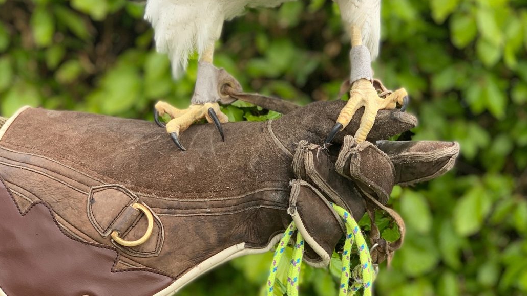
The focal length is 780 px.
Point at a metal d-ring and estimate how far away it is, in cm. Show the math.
Position in the image: (146, 233)
Endpoints: (123, 245), (150, 211)
Apparent size = √((150 − 123)² + (245 − 211)²) = 43 px
True size ≈ 2.9 cm
Depth = focal length × true size ÷ apparent size = 780 × 2.9 ÷ 43 = 52.6 cm
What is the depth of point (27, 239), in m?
0.518
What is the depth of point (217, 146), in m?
0.542
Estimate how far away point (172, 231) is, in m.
0.526
